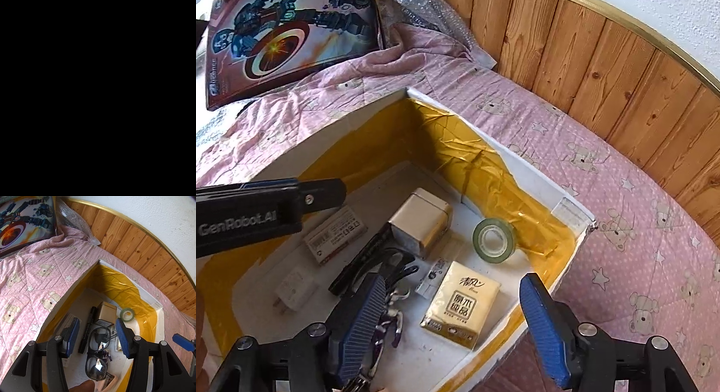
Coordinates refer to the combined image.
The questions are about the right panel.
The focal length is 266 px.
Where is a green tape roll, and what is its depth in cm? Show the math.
Pixel: (493, 239)
Edge pixels: (492, 218), (495, 264)
Size in the image = sqrt((495 - 492)^2 + (264 - 218)^2) = 46 px
Actual size: about 5.0 cm
Distance from the camera = focal length * actual size / size in the image = 266 * 5.0 / 46 = 28.9 cm
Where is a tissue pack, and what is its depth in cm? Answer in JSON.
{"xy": [463, 305], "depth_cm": 23.2}
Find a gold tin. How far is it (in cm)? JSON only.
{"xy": [420, 221], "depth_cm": 25.4}
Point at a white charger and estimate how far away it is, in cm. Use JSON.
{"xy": [295, 292], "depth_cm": 22.5}
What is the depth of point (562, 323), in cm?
8.0
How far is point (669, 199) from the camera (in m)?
0.361
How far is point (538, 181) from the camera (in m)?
0.207
